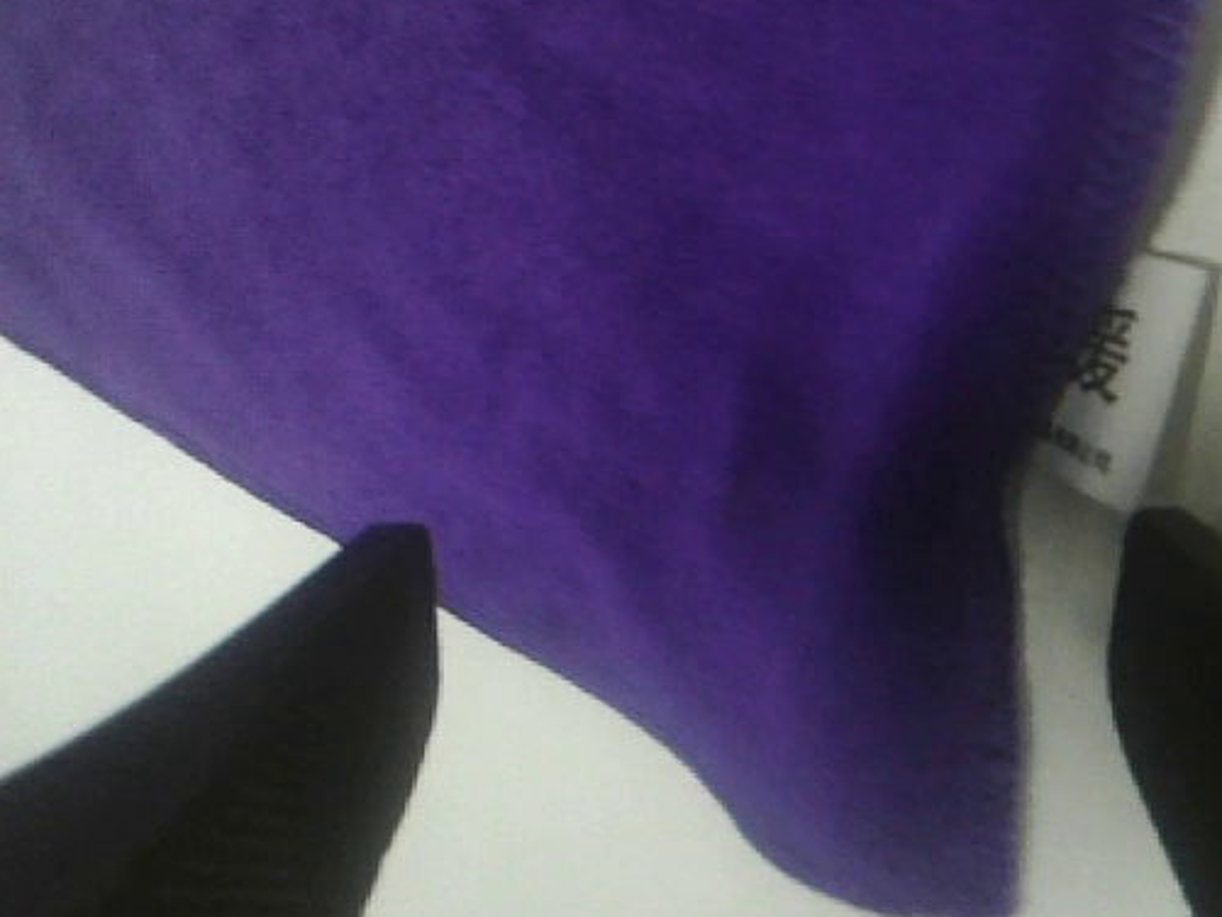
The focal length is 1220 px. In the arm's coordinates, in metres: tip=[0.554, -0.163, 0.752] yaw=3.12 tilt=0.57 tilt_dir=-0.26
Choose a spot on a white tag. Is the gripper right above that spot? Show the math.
White tag: pixel (1123, 371)
Spot straight below the gripper: (825, 570)
Gap right in the picture ≈ 0.028 m
Gap up in the picture ≈ 0.026 m
Picture right, in the arm's axes = (cos(yaw), sin(yaw)) = (cos(3.12), sin(3.12)) = (-1.000, 0.022)
Picture up, in the arm's axes = (-sin(yaw), cos(yaw)) = (-0.022, -1.000)
Move = gap right × picture right + gap up × picture up = 0.028 × (-1.000, 0.022) + 0.026 × (-0.022, -1.000) = (-0.029, -0.025) m
Goal = tip + move = (0.554, -0.163) + (-0.029, -0.025) = (0.525, -0.188) m
Length of the move = √((-0.029)² + (-0.025)²) = 0.038 m
Lined up (within 0.02 m)? 0.038 ≥ 0.02, so no
